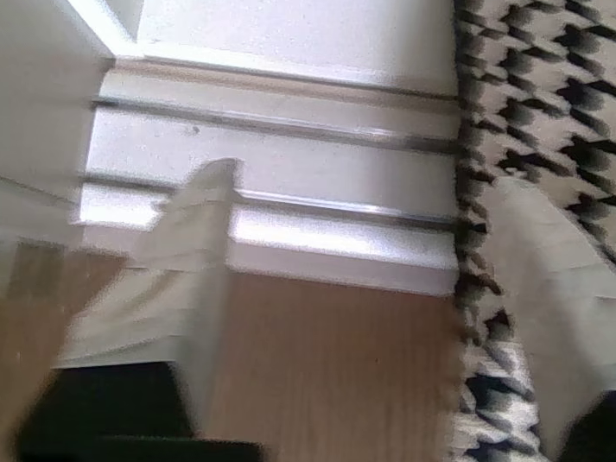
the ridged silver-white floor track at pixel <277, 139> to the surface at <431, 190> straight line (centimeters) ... 8.6
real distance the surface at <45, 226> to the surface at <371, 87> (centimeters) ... 17.7
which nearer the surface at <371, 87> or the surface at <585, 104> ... surface at <585, 104>
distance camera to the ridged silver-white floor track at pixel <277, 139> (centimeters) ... 30.0
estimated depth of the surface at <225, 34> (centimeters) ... 29.8
